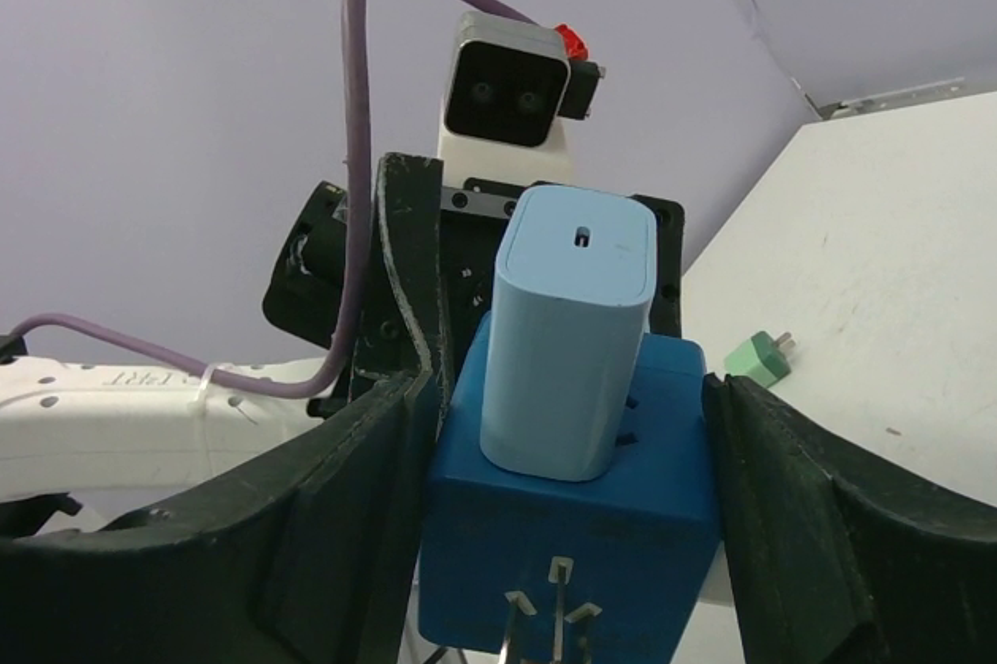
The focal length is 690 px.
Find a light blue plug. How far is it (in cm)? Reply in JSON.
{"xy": [572, 293], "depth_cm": 10.2}
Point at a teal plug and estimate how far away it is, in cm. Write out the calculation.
Position in the image: (755, 360)
Opposite edges: (726, 356), (786, 361)
Apparent size = √((786 − 726)² + (361 − 356)²) = 60 px
True size ≈ 5.2 cm
Distance = focal length × true size / apparent size = 690 × 5.2 / 60 = 59.8 cm
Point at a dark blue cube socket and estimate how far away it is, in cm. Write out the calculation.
Position in the image: (630, 522)
Opposite edges: (429, 484), (717, 512)
Apparent size = √((717 − 429)² + (512 − 484)²) = 289 px
True size ≈ 5.1 cm
Distance = focal length × true size / apparent size = 690 × 5.1 / 289 = 12.2 cm
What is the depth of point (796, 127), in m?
0.896
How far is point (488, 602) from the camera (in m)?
0.131
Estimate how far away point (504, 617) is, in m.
0.132
